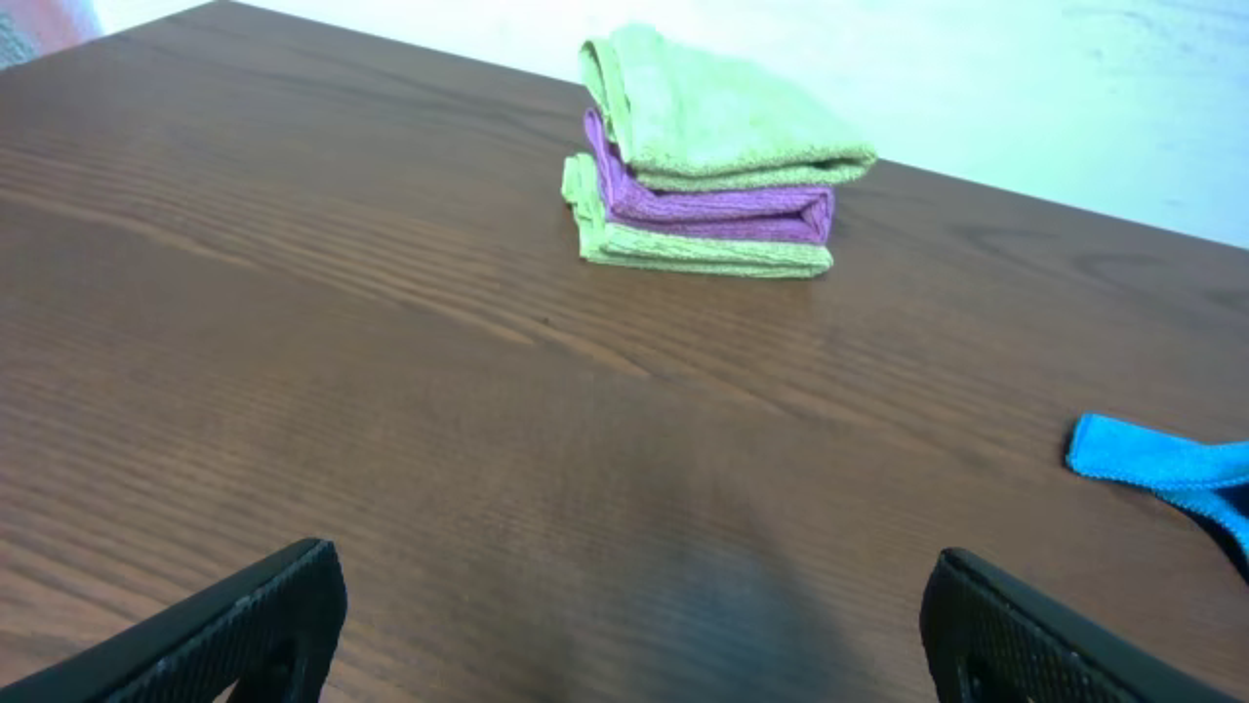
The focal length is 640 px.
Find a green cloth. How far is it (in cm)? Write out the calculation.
Location: (717, 127)
Edges: (586, 84), (852, 179)
Span in pixels = √((852 - 586)² + (179 - 84)²) = 282 px
Real span ≈ 16.4 cm
Depth = focal length × real span / span in pixels = 640 × 16.4 / 282 = 37.2 cm
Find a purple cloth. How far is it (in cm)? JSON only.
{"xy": [783, 213], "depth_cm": 37.5}
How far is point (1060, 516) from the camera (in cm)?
29.8
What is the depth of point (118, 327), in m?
0.298
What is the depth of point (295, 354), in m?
0.302
